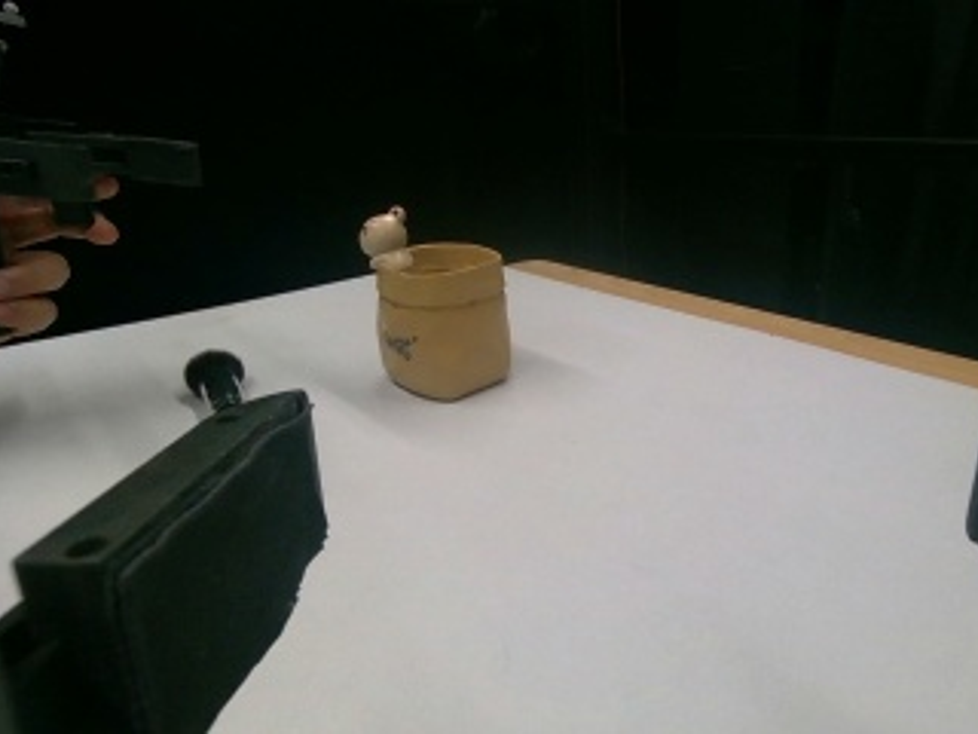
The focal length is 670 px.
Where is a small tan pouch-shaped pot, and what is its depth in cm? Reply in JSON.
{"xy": [441, 298], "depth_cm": 36.5}
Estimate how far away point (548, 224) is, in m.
1.48
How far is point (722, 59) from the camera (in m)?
1.47
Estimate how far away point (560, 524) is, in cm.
27.5
